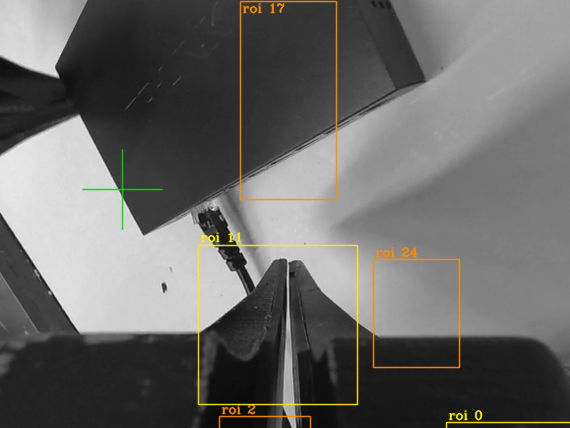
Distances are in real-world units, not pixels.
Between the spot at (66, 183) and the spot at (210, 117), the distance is 22.2 cm.
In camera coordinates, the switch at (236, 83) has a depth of 14.1 cm.
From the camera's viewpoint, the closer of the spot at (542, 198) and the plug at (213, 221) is the spot at (542, 198).
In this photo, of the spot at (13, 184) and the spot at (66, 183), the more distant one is the spot at (13, 184).
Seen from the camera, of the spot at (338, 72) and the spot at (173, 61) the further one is the spot at (173, 61).
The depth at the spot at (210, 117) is 15.4 cm.
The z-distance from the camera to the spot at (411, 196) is 14.1 cm.
